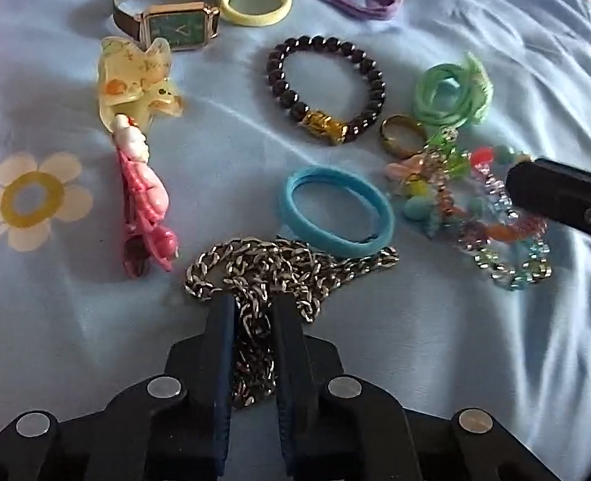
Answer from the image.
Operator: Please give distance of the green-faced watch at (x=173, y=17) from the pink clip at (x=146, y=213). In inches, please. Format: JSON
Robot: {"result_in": 4.3}
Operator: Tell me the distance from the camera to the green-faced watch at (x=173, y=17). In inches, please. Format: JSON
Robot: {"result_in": 6.9}
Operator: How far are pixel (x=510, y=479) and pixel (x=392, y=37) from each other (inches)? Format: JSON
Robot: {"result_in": 8.9}
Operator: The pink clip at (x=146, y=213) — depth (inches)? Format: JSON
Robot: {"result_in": 4.9}
